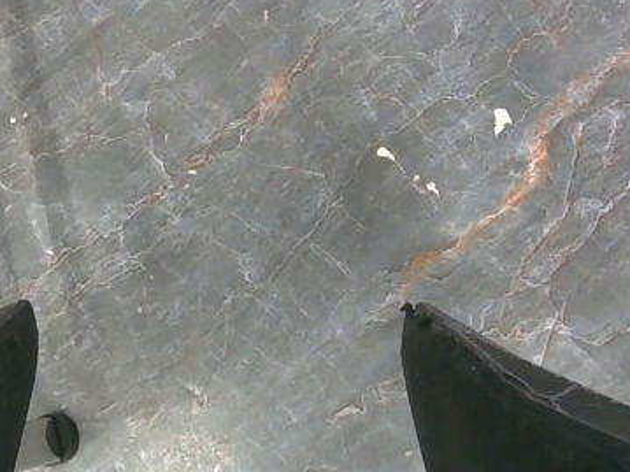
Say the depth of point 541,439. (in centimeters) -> 9.0 cm
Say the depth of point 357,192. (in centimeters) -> 29.5 cm
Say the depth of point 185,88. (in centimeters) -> 31.6 cm
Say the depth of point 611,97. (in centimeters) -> 28.4 cm
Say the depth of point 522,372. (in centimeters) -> 10.8 cm
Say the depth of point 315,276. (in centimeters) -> 29.2 cm
